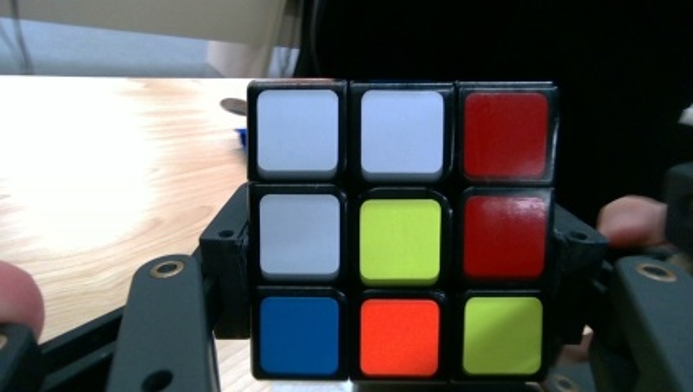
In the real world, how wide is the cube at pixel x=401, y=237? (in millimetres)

16 mm

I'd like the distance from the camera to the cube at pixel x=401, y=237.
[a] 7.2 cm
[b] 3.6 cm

[a]

